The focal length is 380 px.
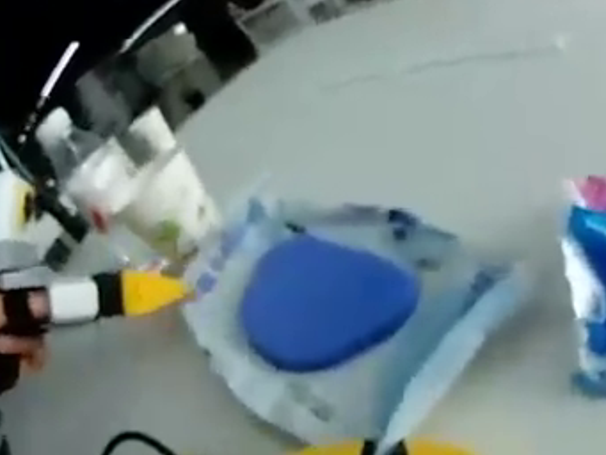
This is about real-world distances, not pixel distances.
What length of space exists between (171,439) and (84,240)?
572 mm

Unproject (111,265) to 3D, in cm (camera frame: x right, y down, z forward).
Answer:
(-24.9, 4.1, 44.0)

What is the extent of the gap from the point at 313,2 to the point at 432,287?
3.62 m

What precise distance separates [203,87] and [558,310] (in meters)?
4.72

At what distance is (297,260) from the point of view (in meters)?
0.21

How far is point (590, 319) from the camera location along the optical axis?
0.331 feet

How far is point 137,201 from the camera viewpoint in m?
0.25

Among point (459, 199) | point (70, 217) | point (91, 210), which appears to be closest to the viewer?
point (459, 199)

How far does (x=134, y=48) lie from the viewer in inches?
164.48

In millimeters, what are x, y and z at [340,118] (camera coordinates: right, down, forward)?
(35, -114, 378)

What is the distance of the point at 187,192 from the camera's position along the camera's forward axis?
0.902 ft

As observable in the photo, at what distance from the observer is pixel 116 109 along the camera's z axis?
4.46m

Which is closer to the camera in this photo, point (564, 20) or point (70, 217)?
point (564, 20)

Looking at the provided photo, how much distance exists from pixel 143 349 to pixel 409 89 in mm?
339

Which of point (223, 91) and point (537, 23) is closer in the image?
point (537, 23)

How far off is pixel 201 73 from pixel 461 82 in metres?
4.46

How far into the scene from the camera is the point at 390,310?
15.6 cm

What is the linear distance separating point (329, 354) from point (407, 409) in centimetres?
4.5

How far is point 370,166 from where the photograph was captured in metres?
0.28

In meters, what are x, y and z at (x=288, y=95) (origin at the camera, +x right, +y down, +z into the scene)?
(-0.027, -0.199, 0.545)

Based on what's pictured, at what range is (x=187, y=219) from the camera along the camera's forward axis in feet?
0.91

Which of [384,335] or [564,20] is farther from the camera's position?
[564,20]

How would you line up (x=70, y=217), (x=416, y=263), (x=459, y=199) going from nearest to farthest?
(x=416, y=263) < (x=459, y=199) < (x=70, y=217)
